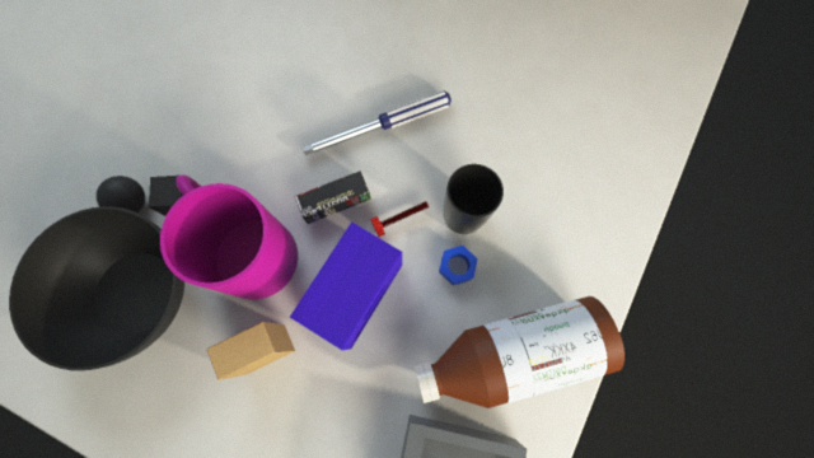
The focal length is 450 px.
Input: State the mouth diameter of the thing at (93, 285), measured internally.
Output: approximately 12.7cm
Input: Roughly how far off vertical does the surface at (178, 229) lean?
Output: approximately 0 degrees
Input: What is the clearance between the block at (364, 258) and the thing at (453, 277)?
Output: approximately 3.5cm
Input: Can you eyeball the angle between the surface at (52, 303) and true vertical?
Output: approximately 26 degrees
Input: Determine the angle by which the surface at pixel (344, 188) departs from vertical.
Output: approximately 90 degrees
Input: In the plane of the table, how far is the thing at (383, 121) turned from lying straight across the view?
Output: approximately 22 degrees
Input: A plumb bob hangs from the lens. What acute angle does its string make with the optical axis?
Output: approximately 14 degrees
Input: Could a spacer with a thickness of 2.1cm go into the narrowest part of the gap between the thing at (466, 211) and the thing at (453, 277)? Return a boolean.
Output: false
